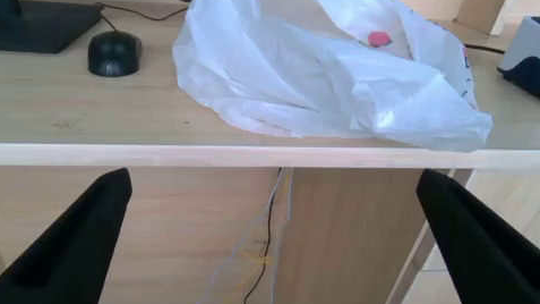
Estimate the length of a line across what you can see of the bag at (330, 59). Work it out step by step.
Actual span ≈ 27.7 cm
Edge pixels: (173, 46), (470, 72)
Apparent span = √((470 - 173)² + (72 - 46)²) = 298 px
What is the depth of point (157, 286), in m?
1.039
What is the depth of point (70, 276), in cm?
8.3
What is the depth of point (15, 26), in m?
0.436
